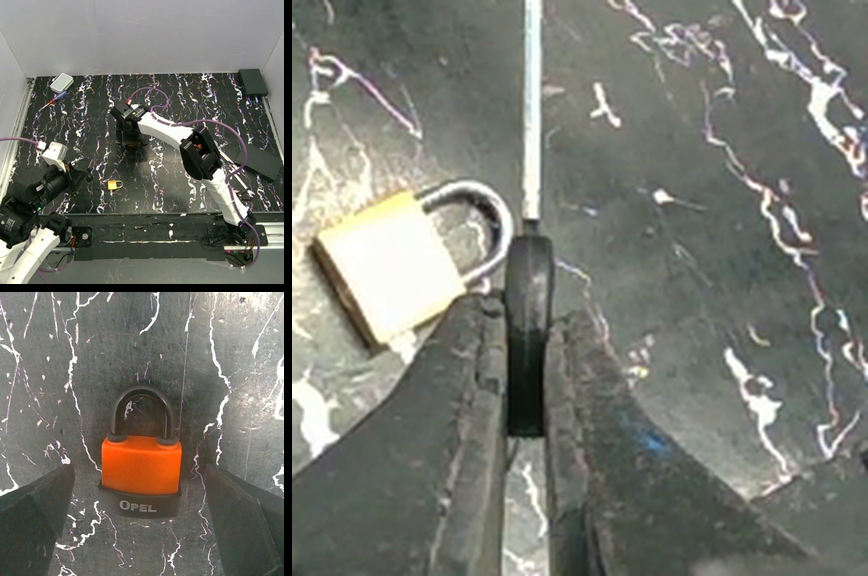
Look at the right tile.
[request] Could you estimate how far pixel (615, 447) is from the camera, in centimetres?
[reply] 10 centimetres
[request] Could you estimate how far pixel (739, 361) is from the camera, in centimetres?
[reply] 41 centimetres
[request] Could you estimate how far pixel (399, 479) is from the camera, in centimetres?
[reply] 9 centimetres
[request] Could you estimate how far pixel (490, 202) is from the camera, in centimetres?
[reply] 39 centimetres
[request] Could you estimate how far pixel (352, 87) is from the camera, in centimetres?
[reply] 38 centimetres
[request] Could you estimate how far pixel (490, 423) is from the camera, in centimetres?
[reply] 11 centimetres
